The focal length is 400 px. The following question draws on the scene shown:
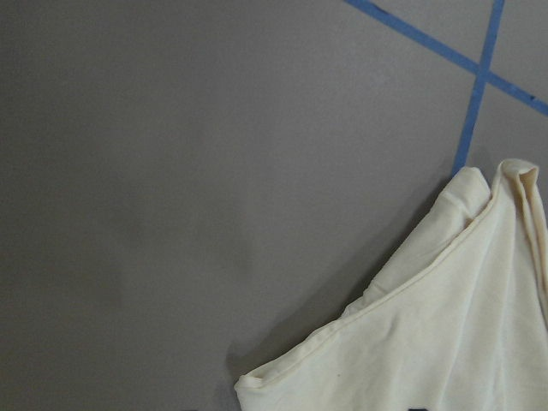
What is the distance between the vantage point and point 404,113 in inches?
10.98

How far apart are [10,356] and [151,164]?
12.2 centimetres

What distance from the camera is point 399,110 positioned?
0.911ft

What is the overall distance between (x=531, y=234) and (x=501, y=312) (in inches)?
2.42

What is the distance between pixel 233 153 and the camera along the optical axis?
0.241 meters

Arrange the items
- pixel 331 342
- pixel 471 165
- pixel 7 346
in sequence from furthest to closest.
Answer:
pixel 471 165, pixel 331 342, pixel 7 346

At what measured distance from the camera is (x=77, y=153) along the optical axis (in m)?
0.216

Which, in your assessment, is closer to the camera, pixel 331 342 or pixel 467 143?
pixel 331 342

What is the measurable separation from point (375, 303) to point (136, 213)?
0.490ft

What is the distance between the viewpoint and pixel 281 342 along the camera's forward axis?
0.797 ft

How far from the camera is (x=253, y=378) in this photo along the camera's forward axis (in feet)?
0.741

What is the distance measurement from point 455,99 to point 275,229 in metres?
0.168

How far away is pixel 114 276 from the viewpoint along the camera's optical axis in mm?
218

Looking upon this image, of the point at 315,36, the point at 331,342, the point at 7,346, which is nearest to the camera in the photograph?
the point at 7,346

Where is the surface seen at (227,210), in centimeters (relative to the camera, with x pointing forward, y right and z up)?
(23.9, -2.8, -0.1)

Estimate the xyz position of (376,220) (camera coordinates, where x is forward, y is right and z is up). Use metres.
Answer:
(0.268, 0.069, -0.008)

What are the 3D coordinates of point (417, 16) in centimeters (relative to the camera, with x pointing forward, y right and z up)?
(28.4, 10.2, 13.7)

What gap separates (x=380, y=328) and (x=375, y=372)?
26 millimetres

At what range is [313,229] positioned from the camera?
254mm

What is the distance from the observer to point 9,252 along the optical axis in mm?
204

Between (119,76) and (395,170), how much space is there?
184 millimetres

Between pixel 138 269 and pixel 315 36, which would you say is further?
pixel 315 36

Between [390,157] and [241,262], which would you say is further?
[390,157]
